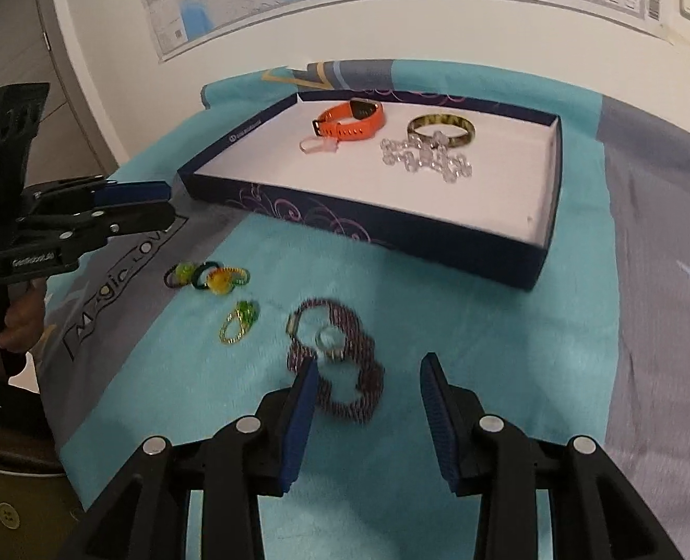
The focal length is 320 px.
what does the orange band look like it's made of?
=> it looks like soft rubber or silicone.
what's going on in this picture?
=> a black gripper is held over a teal and grey cloth with a few pieces of jewelry and hair ties on it, next to a shallow box holding more bands and bracelets.
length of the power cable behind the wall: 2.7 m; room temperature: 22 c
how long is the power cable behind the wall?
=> the power cable behind the wall is 2.7 m long.
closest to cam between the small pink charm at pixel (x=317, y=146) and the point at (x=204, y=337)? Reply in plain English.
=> The point at (x=204, y=337) is closest.
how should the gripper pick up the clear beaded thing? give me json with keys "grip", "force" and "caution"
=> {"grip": "pinch a few beads together from above", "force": "light", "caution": "lift slowly so it doesn't snag or get pulled apart"}
